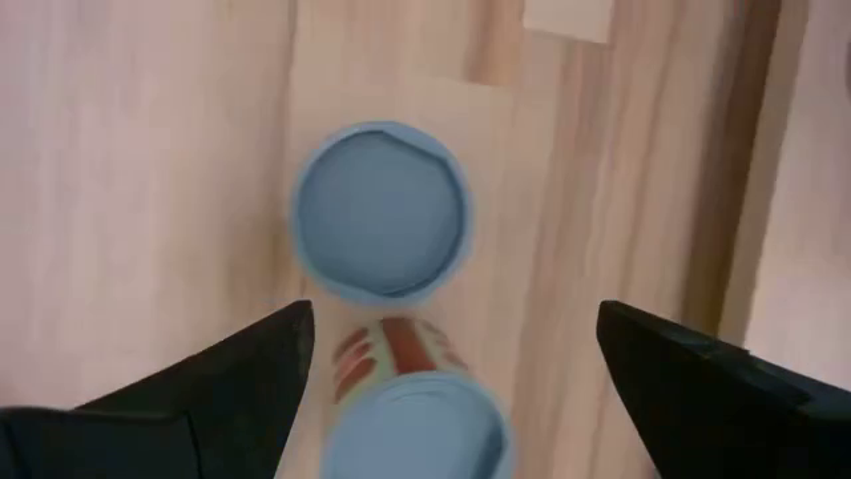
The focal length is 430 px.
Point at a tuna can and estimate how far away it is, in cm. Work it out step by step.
Location: (382, 209)
Opposite edges: (377, 304), (385, 121)
Span in pixels = sqrt((385 - 377)^2 + (304 - 121)^2) = 183 px
Actual span: about 6.5 cm
Depth = focal length * actual span / span in pixels = 430 * 6.5 / 183 = 15.3 cm
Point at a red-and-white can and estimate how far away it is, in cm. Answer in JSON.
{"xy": [400, 401], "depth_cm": 13.7}
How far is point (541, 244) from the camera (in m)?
0.20
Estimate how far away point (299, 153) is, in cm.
17.2
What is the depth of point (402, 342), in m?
0.16
